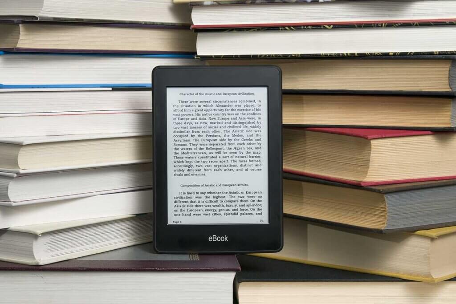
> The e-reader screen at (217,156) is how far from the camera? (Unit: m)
Around 0.737 m
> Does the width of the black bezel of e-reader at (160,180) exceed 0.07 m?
Yes
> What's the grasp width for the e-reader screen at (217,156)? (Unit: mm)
Around 90 mm
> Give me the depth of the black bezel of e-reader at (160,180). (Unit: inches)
Around 29.0 in
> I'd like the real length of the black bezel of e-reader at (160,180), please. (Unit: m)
Around 0.167 m
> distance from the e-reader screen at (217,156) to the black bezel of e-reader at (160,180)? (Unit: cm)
Around 5.7 cm
